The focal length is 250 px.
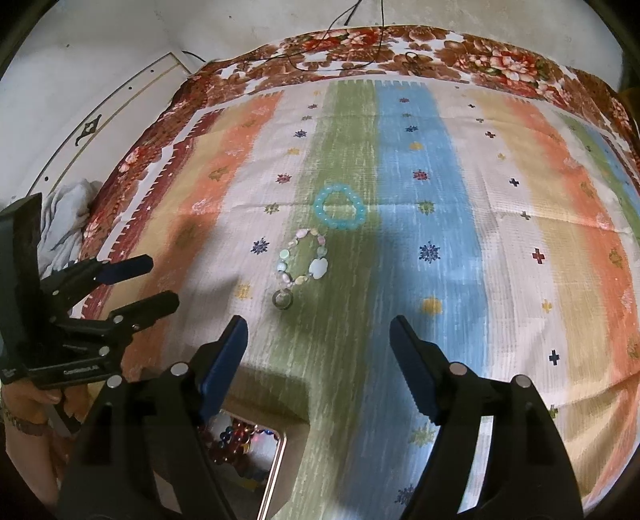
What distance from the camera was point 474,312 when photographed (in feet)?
0.64

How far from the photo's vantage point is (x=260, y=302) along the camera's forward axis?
0.25m

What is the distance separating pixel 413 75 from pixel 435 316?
58.9cm

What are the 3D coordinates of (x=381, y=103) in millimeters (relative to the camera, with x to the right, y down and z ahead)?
(120, -303, 400)

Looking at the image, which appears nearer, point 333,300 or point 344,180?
point 333,300

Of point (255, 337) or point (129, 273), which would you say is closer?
point (129, 273)

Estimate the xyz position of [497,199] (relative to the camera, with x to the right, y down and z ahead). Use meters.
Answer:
(0.225, -0.075, 0.246)

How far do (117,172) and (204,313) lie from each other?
0.68m

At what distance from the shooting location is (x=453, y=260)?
0.741ft

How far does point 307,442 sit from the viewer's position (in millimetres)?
170

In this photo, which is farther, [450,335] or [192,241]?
[192,241]

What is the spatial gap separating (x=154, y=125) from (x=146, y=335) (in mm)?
797

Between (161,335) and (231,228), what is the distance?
0.17 meters

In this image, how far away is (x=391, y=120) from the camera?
366mm

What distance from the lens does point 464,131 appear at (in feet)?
1.05

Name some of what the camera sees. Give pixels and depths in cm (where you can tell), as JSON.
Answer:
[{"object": "floral-bordered blanket", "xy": [440, 43]}, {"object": "striped cloth", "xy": [420, 248], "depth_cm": 24.1}]

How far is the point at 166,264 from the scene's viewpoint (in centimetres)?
30.7

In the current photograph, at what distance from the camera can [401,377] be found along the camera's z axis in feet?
0.60
